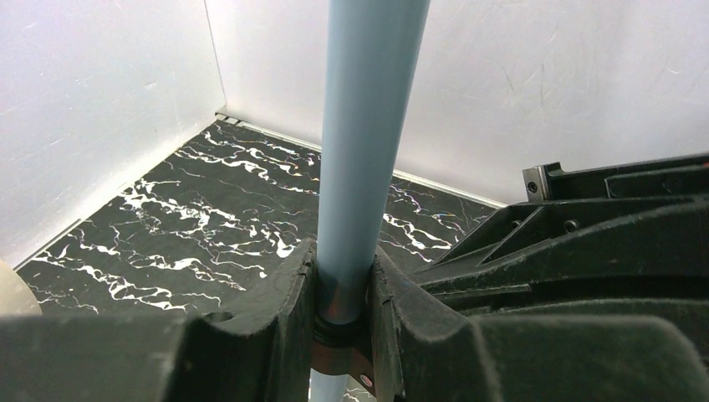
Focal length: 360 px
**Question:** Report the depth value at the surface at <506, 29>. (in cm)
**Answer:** 49.4 cm

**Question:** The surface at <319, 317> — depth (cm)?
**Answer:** 12.0 cm

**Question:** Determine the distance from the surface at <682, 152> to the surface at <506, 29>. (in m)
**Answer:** 0.313 m

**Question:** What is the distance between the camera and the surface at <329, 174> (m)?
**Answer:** 0.087 m

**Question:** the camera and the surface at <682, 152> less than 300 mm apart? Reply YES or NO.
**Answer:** NO

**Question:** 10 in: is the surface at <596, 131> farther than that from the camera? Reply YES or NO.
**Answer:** YES

